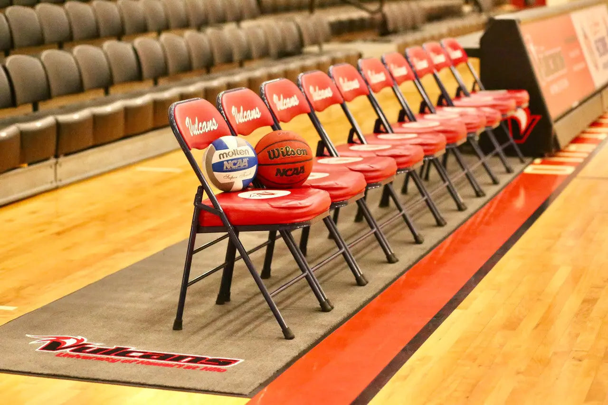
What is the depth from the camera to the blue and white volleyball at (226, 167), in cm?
341.2
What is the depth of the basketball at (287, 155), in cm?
353.5
